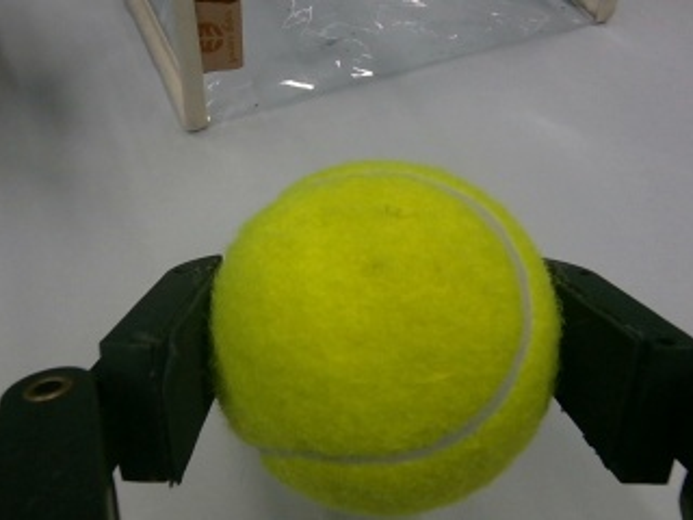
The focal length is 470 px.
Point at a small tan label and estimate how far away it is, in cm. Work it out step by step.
Position in the image: (219, 33)
Edge pixels: (200, 36), (241, 36)
Span in the image = 241 − 200 = 41 px
Real span ≈ 1.6 cm
Depth = focal length × real span ÷ span in the image = 470 × 1.6 ÷ 41 = 18.3 cm
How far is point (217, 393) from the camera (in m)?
0.084
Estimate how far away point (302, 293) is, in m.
0.075
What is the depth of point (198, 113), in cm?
20.8
